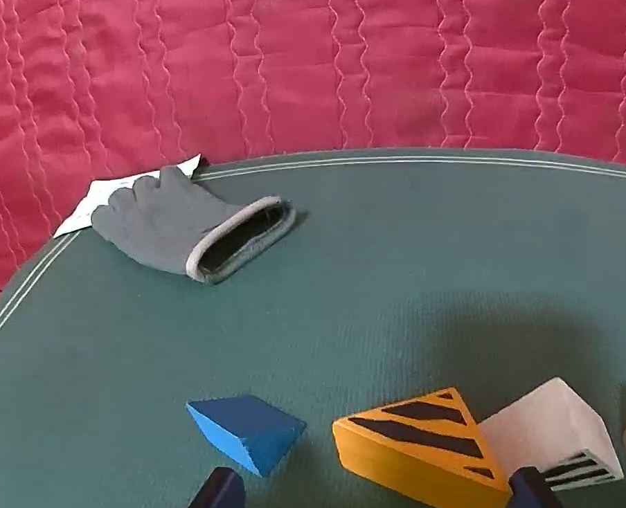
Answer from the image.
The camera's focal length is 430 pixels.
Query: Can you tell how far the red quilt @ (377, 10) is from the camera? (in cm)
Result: 35.7 centimetres
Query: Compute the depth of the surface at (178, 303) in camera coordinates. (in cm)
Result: 24.0 centimetres
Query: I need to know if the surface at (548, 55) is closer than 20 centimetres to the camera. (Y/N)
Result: N
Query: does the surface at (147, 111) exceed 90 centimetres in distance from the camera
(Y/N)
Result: N
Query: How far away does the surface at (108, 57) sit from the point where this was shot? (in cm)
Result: 39.7 centimetres
